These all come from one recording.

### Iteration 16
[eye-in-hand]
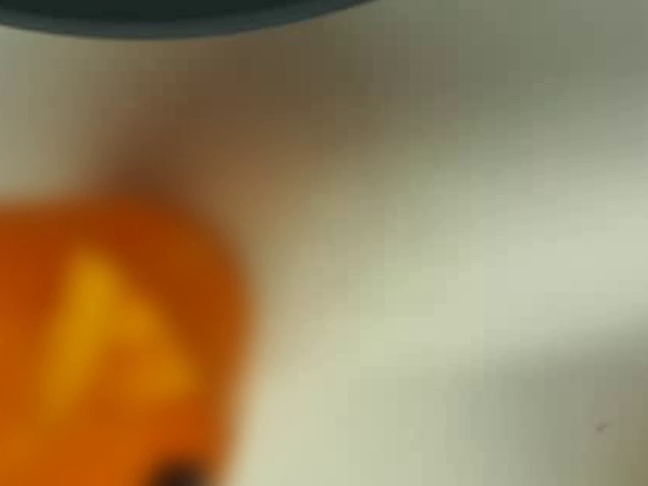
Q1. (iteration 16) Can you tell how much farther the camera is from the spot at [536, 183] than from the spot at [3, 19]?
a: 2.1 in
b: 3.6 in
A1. a


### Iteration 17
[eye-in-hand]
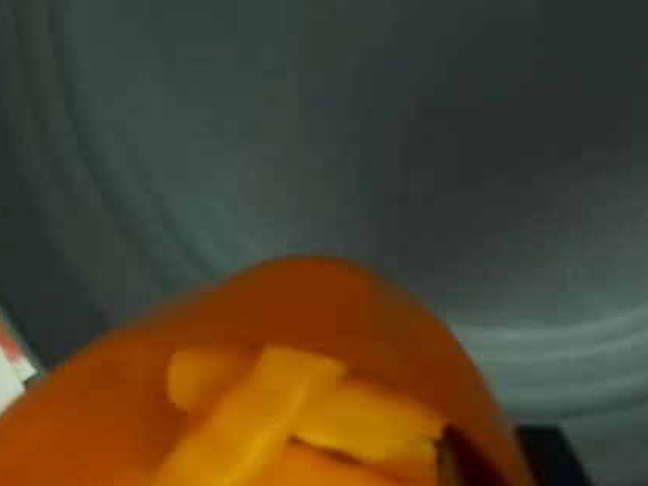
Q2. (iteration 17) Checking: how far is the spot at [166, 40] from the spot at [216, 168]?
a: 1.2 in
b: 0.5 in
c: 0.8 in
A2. a

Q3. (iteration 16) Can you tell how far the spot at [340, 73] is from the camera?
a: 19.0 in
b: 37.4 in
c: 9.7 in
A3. c


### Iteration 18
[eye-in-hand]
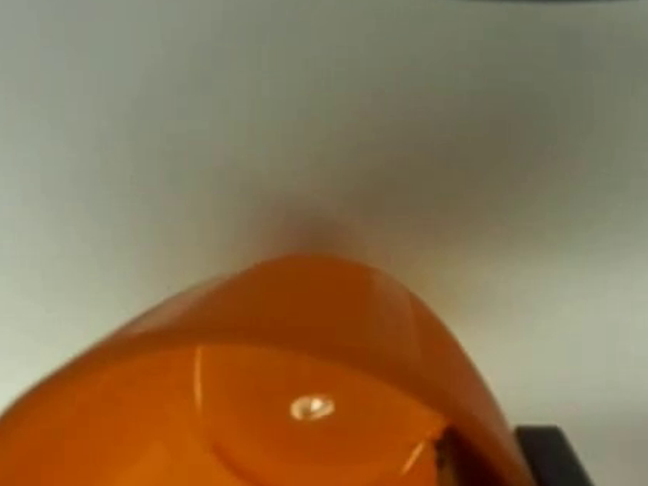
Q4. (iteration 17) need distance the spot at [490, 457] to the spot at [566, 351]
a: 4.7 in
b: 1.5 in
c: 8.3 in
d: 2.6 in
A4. a

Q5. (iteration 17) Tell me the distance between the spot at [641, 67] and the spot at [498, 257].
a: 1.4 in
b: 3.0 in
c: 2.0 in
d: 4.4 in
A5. c

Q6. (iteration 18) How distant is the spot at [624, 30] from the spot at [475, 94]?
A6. 1.1 in.

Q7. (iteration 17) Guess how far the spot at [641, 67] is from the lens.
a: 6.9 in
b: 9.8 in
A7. b

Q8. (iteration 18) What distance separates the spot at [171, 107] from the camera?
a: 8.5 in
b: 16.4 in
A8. a

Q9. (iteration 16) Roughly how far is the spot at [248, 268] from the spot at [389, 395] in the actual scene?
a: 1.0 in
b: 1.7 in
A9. b

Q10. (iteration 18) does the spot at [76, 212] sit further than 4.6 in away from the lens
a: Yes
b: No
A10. a

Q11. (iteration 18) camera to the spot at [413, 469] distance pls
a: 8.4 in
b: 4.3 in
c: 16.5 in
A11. a

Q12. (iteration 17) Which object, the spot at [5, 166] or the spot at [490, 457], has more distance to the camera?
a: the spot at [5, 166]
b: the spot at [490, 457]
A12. a

